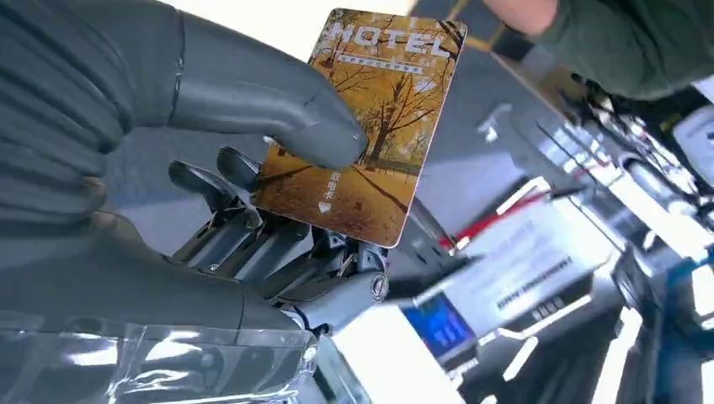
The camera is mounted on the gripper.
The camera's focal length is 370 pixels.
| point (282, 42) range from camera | 42.4 cm. |
